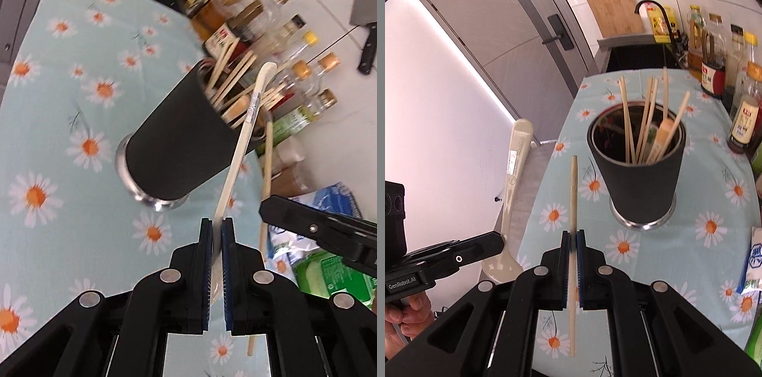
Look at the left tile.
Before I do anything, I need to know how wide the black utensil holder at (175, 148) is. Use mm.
98 millimeters.
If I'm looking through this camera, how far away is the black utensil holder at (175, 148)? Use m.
0.26 meters.
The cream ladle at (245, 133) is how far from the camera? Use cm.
15 centimeters.
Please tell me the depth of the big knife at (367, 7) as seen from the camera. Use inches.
17 inches.
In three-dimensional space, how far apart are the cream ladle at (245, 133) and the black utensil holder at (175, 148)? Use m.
0.12 meters.
